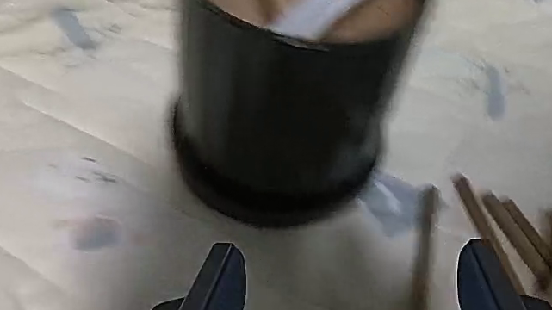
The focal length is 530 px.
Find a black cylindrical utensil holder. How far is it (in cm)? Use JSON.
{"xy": [275, 120], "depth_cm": 20.0}
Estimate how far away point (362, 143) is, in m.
0.235
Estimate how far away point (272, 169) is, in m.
0.223
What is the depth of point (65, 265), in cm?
20.6
